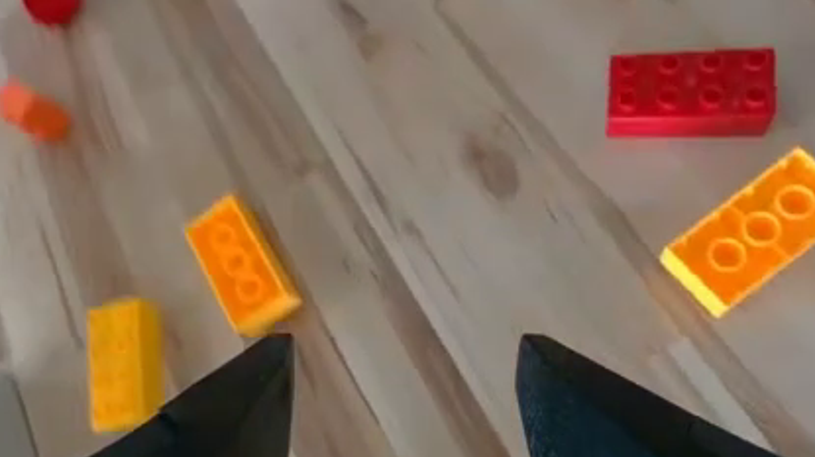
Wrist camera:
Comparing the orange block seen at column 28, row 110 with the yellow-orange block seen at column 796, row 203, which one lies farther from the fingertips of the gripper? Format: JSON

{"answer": "orange block"}

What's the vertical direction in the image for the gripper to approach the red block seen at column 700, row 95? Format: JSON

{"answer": "up"}

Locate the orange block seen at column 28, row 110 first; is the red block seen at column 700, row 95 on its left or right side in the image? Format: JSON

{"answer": "right"}

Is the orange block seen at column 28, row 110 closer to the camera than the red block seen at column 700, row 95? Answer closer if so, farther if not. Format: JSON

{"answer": "farther"}

